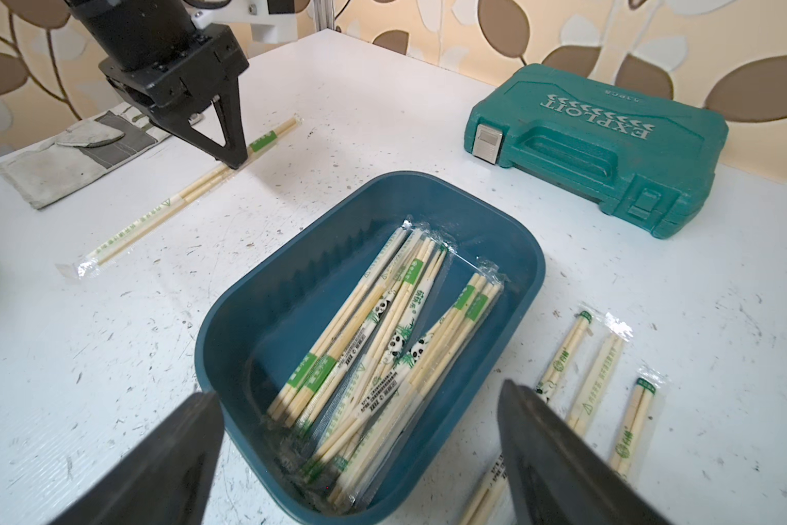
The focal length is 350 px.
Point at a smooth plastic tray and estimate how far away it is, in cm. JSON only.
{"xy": [268, 317], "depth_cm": 29.2}
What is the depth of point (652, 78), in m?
0.476
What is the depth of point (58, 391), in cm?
27.4
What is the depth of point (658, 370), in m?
0.270
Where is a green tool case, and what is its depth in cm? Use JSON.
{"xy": [622, 147], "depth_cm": 37.6}
